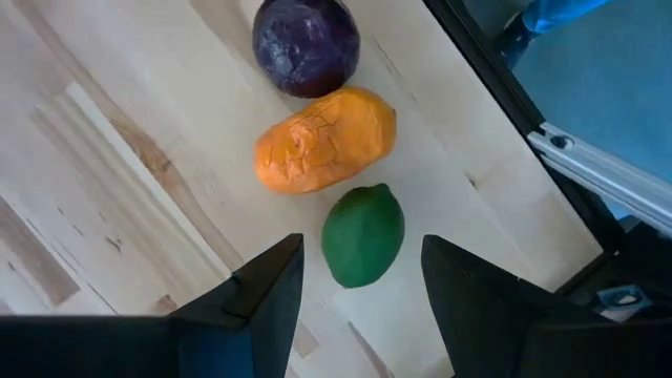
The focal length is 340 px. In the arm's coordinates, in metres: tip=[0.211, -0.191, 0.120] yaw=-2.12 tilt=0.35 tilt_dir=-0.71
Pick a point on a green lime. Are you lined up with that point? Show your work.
Green lime: at (361, 235)
Where the gripper would land: (347, 224)
Error right in the picture ≈ 0.008 m
Error up in the picture ≈ -0.007 m
Picture right, in the arm's axes = (cos(yaw), sin(yaw)) = (cos(-2.12), sin(-2.12)) = (-0.522, -0.853)
Picture up, in the arm's axes = (-sin(yaw), cos(yaw)) = (0.853, -0.522)
Move = error right × picture right + error up × picture up = 0.008 × (-0.522, -0.853) + (-0.007) × (0.853, -0.522) = (-0.010, -0.003) m
New position = tip + move = (0.211, -0.191) + (-0.010, -0.003) = (0.201, -0.194) m
Distance to move = √((-0.010)² + (-0.003)²) = 0.010 m
Lined up (within 0.02 m)? 0.010 < 0.02, so yes
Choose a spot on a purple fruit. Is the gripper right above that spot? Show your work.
Purple fruit: at (306, 44)
Where the gripper would land: (347, 224)
Error right in the picture ≈ -0.023 m
Error up in the picture ≈ 0.099 m
Picture right, in the arm's axes = (cos(yaw), sin(yaw)) = (cos(-2.12), sin(-2.12)) = (-0.522, -0.853)
Picture up, in the arm's axes = (-sin(yaw), cos(yaw)) = (0.853, -0.522)
Move = error right × picture right + error up × picture up = -0.023 × (-0.522, -0.853) + 0.099 × (0.853, -0.522) = (0.096, -0.032) m
New position = tip + move = (0.211, -0.191) + (0.096, -0.032) = (0.307, -0.223) m
Distance to move = √(0.096² + (-0.032)²) = 0.101 m
Lined up (within 0.02 m)? 0.101 ≥ 0.02, so no
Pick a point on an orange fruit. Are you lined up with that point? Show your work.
Orange fruit: at (322, 141)
Where the gripper would land: (347, 224)
Error right in the picture ≈ -0.014 m
Error up in the picture ≈ 0.046 m
Picture right, in the arm's axes = (cos(yaw), sin(yaw)) = (cos(-2.12), sin(-2.12)) = (-0.522, -0.853)
Picture up, in the arm's axes = (-sin(yaw), cos(yaw)) = (0.853, -0.522)
Move = error right × picture right + error up × picture up = -0.014 × (-0.522, -0.853) + 0.046 × (0.853, -0.522) = (0.047, -0.012) m
New position = tip + move = (0.211, -0.191) + (0.047, -0.012) = (0.258, -0.203) m
Distance to move = √(0.047² + (-0.012)²) = 0.049 m
Lined up (within 0.02 m)? 0.049 ≥ 0.02, so no
